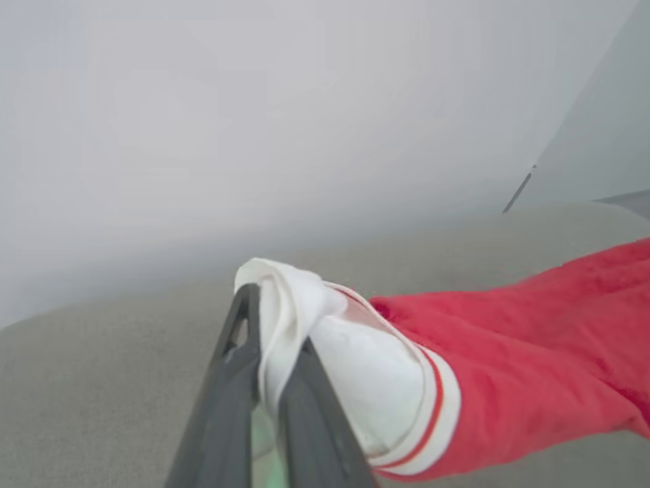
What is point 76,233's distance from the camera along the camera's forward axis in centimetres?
52.6

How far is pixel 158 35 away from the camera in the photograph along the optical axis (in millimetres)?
368

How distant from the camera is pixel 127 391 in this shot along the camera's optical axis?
15.41 inches

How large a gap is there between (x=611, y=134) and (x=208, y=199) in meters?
0.75

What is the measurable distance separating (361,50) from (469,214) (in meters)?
0.47

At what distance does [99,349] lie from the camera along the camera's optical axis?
0.42 m

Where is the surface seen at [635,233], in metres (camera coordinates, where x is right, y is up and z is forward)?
(0.504, 0.017, 0.681)

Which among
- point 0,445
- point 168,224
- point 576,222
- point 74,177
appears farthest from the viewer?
point 576,222

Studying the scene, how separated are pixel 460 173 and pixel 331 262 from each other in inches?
12.66

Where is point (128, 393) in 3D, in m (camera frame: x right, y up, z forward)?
(-0.216, -0.166, 0.391)

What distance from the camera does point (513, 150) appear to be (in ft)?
2.32

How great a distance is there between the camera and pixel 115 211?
519 mm

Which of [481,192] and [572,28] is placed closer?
[572,28]

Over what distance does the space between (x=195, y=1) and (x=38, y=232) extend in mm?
400

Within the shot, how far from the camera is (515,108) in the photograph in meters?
0.63

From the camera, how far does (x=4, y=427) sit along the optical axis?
0.35m

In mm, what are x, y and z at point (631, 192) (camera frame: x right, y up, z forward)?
(720, 121, 981)

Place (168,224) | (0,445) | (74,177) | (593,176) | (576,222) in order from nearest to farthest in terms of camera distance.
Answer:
(0,445) → (74,177) → (168,224) → (576,222) → (593,176)

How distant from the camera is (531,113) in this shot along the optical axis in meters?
0.65

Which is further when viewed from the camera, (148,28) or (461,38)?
(461,38)

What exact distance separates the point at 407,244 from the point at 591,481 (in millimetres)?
329

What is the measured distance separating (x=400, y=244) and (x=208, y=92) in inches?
13.41

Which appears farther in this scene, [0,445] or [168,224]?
[168,224]
